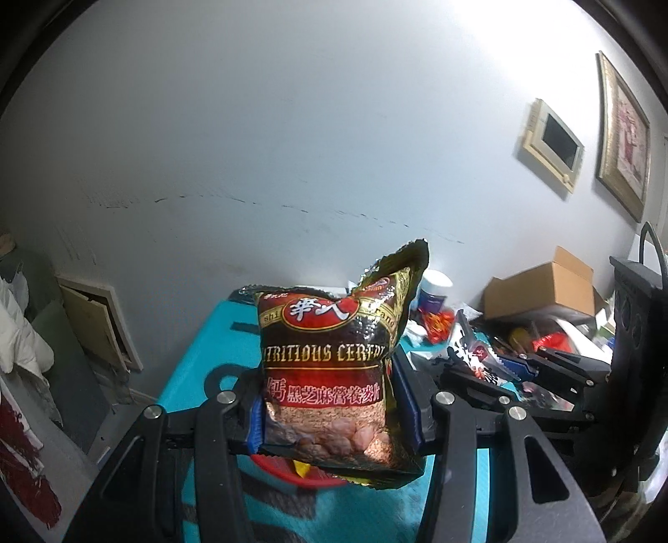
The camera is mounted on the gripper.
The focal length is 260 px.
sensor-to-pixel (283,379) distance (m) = 0.080
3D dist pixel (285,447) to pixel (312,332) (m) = 0.043
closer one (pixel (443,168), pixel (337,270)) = pixel (443,168)
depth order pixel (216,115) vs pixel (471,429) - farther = pixel (216,115)
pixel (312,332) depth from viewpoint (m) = 0.081
